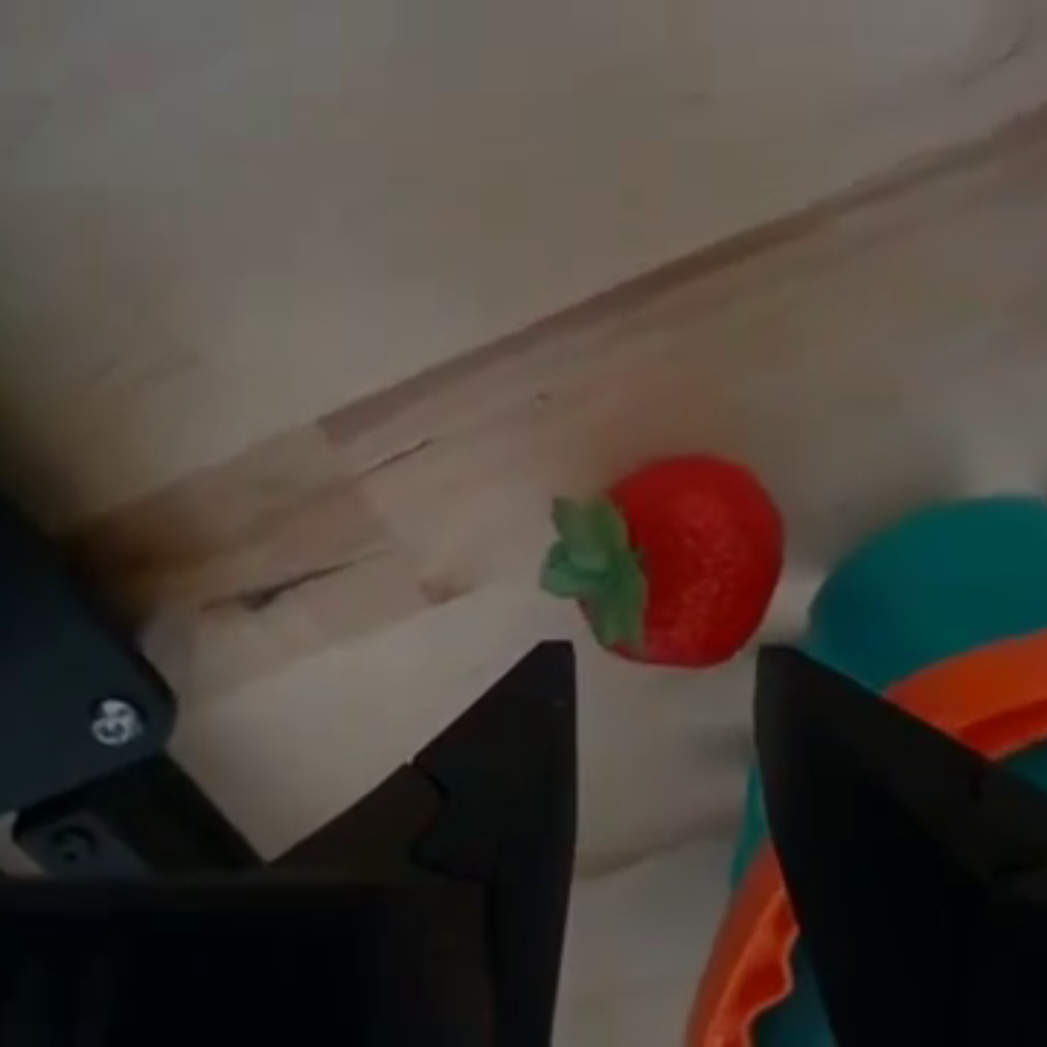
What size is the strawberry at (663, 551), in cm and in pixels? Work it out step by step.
Physical span ≈ 3.6 cm
Endpoints: (663, 460), (663, 664)
Span in the image = 664 − 460 = 204 px
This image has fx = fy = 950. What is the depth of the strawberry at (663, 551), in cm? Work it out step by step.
Distance from the camera = focal length × physical span / span in the image = 950 × 3.6 / 204 = 16.8 cm
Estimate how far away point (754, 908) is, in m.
0.130
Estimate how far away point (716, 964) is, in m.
0.139
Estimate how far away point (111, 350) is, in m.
0.164
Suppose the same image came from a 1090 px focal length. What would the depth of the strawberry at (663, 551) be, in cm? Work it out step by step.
Distance from the camera = focal length × physical span / span in the image = 1090 × 3.6 / 204 = 19.2 cm
